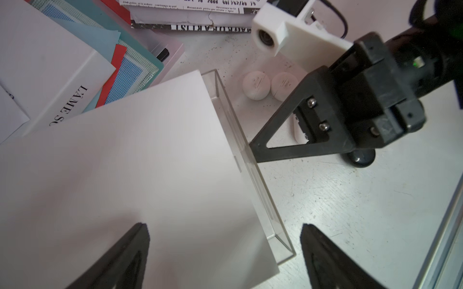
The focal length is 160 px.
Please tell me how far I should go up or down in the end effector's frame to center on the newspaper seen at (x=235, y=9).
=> Up: 5.9 inches
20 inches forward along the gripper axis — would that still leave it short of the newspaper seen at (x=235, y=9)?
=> No
